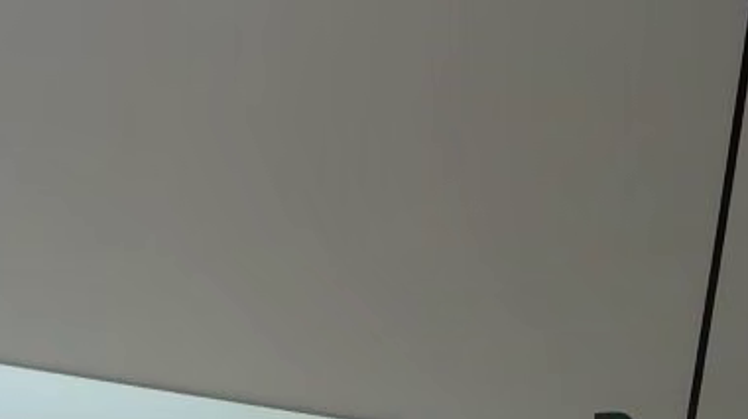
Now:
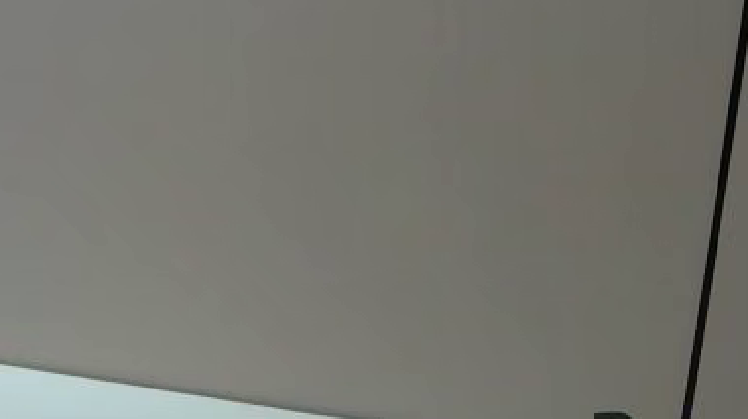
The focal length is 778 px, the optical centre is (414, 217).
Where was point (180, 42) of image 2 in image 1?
[180, 42]
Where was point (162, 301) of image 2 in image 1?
[162, 302]
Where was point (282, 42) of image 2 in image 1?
[283, 42]
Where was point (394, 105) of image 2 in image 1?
[395, 106]
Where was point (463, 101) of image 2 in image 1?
[464, 102]
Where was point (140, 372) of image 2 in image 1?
[140, 372]
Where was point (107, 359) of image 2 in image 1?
[106, 359]
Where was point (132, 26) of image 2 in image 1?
[133, 26]
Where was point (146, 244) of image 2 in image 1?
[146, 245]
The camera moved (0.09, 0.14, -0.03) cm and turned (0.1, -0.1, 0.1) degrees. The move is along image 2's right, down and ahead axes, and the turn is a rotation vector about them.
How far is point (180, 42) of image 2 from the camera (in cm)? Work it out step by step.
In image 1: (180, 42)
Lens distortion: small
With the camera's turn undone = (180, 42) rotated by (-0.1, 0.1, -0.1) degrees = (181, 44)
Disparity in y = 44 - 42 = 2 px, too small to triangulate
Depth by eye ≈ 41.1 cm
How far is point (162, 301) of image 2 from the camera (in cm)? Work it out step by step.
In image 1: (162, 302)
Lens distortion: small
With the camera's turn undone = (162, 302) rotated by (-0.1, 0.1, -0.1) degrees = (164, 304)
Disparity in y = 304 - 301 = 3 px, too small to triangulate
Depth by eye ≈ 47.3 cm
